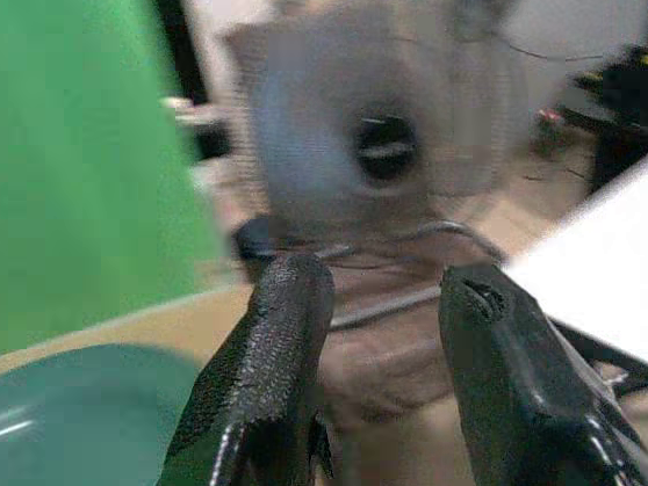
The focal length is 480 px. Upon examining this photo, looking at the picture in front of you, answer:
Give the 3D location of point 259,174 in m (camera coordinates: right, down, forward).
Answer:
(-0.092, -0.098, 0.681)

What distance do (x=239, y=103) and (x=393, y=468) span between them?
27.46 inches

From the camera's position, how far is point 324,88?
2.094ft

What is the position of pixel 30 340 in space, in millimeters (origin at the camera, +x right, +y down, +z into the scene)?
(-226, 75, 376)

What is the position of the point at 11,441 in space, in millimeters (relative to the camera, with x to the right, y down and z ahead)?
(-179, 114, 280)

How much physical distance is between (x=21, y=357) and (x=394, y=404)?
46.6 centimetres

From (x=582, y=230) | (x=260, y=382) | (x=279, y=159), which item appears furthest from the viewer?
(x=279, y=159)

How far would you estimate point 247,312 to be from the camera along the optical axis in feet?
0.246

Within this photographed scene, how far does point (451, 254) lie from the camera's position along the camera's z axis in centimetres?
81.8

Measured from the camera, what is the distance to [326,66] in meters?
0.638

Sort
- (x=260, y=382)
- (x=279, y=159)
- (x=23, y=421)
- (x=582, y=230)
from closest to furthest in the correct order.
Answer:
(x=260, y=382)
(x=23, y=421)
(x=582, y=230)
(x=279, y=159)

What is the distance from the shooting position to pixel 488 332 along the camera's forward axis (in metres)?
0.070

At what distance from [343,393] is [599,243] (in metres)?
0.415

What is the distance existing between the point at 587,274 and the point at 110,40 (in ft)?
1.200

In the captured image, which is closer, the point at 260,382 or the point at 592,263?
the point at 260,382

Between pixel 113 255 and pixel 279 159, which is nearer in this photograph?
pixel 113 255

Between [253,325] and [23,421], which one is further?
[23,421]

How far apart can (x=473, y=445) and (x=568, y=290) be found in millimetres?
294

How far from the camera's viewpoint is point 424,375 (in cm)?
66.1

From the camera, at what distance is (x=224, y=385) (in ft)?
0.207

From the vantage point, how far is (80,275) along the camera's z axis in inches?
14.40

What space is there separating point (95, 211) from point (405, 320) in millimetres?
486

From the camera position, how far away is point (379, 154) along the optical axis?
2.148 ft
